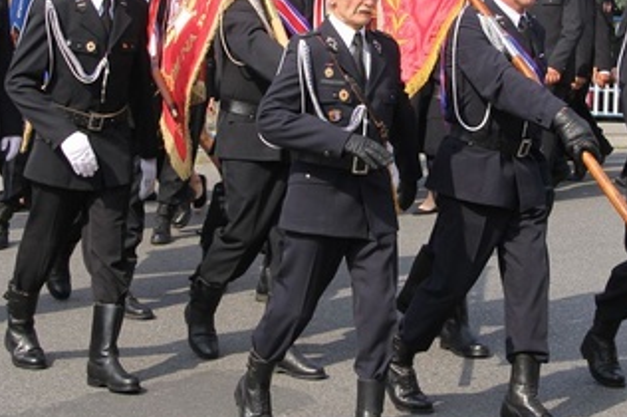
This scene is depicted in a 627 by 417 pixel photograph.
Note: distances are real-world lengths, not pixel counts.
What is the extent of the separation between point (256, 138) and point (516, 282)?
5.23ft

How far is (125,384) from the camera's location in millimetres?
6951

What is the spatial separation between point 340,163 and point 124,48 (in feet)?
5.37

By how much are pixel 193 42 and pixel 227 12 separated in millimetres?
432

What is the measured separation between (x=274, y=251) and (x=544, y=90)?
2354 mm

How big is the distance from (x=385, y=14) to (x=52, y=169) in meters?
1.84

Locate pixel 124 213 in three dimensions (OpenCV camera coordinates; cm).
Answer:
(-84, 2, 718)

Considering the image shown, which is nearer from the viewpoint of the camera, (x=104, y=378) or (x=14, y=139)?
(x=104, y=378)

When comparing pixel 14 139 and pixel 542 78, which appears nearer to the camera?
pixel 542 78

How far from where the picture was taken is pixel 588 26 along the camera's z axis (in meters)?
11.9

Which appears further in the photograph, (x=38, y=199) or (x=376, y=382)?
(x=38, y=199)

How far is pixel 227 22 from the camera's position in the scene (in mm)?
7397

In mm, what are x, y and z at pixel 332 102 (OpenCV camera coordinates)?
(71, -404, 6080)

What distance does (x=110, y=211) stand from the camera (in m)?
7.14

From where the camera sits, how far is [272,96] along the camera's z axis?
607 cm

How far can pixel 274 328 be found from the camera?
6164mm

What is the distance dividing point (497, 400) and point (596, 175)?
132 centimetres

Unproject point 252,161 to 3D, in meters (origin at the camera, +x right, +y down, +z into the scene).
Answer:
(-0.28, -0.22, 7.45)

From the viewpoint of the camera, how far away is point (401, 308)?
7713 mm

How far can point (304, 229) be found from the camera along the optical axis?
6.05 meters

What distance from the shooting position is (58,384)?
23.4 feet
